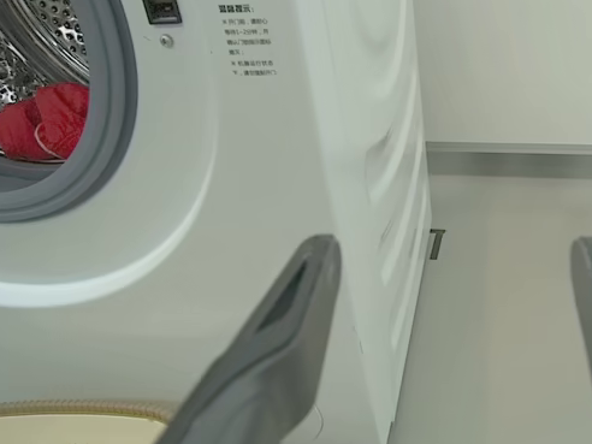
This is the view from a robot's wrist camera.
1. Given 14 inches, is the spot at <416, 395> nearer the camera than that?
no
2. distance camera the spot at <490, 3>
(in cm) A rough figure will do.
roughly 83 centimeters
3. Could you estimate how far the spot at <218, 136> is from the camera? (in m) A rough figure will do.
roughly 0.41 meters
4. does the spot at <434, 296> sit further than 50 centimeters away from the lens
yes
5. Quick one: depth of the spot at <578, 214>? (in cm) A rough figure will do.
roughly 87 centimeters
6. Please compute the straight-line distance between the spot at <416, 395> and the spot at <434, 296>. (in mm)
roughly 166 millimeters
